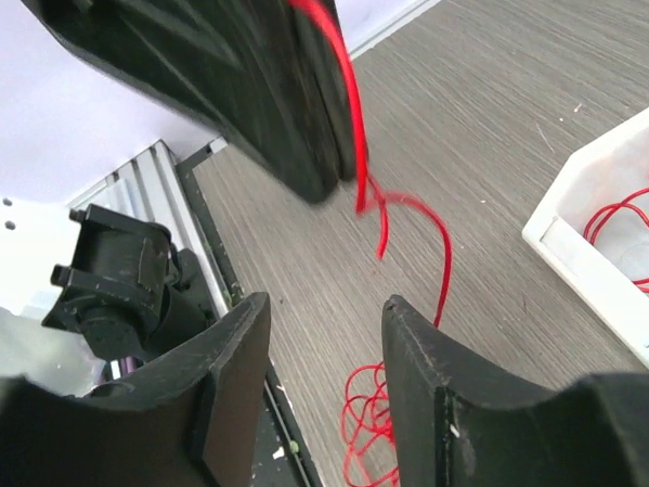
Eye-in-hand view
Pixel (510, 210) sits 15 in from the camera.
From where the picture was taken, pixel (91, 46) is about 4 in away.
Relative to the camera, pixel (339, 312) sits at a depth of 15 in.
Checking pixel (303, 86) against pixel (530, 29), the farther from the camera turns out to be pixel (530, 29).
